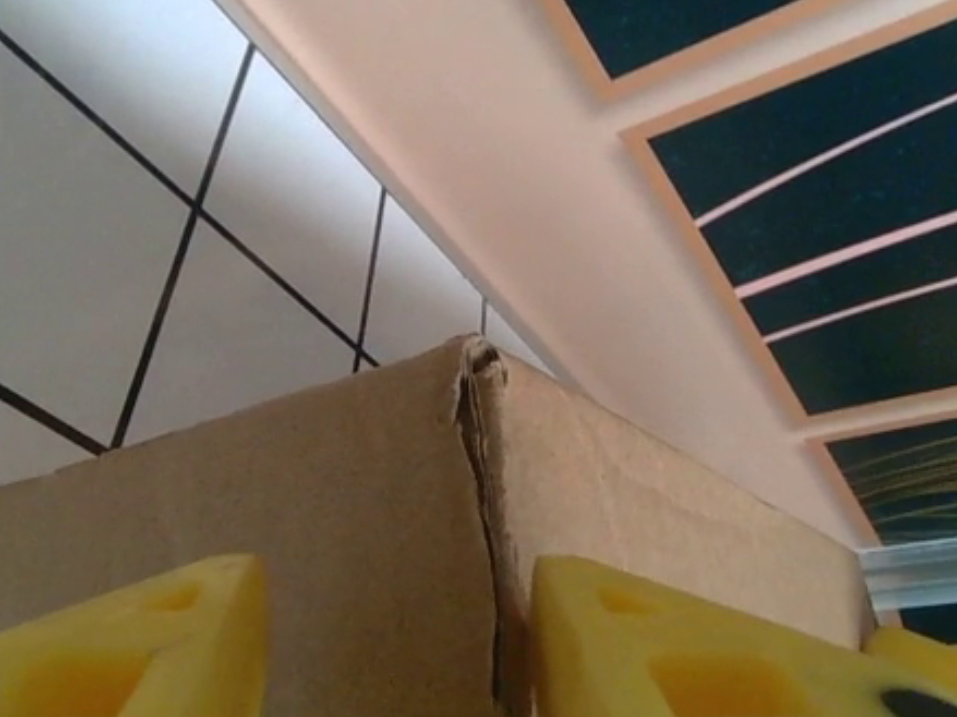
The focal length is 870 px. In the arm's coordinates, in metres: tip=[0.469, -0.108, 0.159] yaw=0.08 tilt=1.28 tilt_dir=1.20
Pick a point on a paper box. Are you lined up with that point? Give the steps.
Paper box: pixel (345, 541)
Going straight down, the gripper lands at: (396, 597)
Gap right in the image ≈ 0.000 m
Gap up in the image ≈ 0.007 m
Image right, in the arm's axes = (cos(yaw), sin(yaw)) = (cos(0.08), sin(0.08)) = (0.997, 0.080)
Image up, in the arm's axes = (-sin(yaw), cos(yaw)) = (-0.080, 0.997)
Move = gap right × image right + gap up × image up = 0.000 × (0.997, 0.080) + 0.007 × (-0.080, 0.997) = (-0.001, 0.007) m
Goal = tip + move = (0.469, -0.108) + (-0.001, 0.007) = (0.468, -0.101) m
Distance to move = √((-0.001)² + 0.007²) = 0.007 m
Lined up (within 0.02 m)? 0.007 < 0.02, so yes
